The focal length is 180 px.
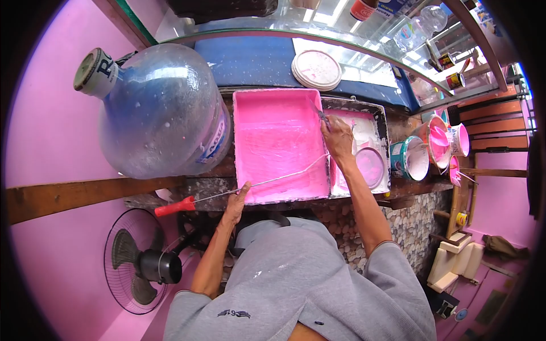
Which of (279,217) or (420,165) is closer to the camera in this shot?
(279,217)

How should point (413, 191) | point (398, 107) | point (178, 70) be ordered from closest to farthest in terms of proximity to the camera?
1. point (178, 70)
2. point (398, 107)
3. point (413, 191)

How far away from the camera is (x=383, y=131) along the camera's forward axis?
0.575 meters

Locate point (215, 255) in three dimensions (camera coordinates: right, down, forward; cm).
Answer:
(-14.4, 19.7, 37.9)

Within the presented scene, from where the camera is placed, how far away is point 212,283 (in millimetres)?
348

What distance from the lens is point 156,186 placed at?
0.373 meters

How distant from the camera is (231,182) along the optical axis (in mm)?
578

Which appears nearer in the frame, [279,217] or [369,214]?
[369,214]

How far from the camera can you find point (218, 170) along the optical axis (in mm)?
572

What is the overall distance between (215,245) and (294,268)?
21.8 centimetres

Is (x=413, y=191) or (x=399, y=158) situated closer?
(x=399, y=158)

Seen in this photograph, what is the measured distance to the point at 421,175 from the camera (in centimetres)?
49.7

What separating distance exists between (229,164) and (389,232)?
0.507 m

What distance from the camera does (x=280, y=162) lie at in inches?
21.35

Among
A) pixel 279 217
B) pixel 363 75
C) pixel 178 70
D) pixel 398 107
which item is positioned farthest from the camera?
pixel 363 75

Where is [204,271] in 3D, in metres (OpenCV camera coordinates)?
(-0.165, 0.228, 0.342)

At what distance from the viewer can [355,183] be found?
363 millimetres

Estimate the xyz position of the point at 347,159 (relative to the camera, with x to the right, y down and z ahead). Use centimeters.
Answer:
(17.0, -3.5, 38.1)

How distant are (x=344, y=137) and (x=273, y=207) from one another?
0.999ft

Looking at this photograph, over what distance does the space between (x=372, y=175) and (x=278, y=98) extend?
0.440 m

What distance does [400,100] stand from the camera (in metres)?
0.574

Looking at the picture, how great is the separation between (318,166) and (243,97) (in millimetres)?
326

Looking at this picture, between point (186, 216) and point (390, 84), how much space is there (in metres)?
1.797
